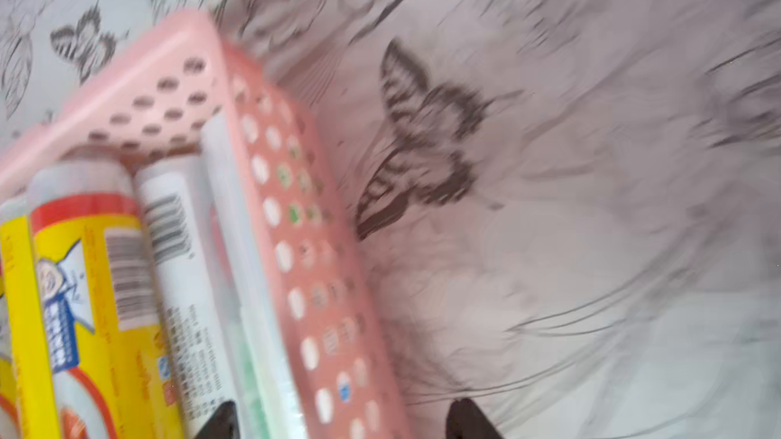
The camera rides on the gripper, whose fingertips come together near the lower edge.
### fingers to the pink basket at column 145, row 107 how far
0.144 meters

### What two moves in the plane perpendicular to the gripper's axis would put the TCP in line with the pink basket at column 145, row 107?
0.088 meters to the left, 0.048 meters up

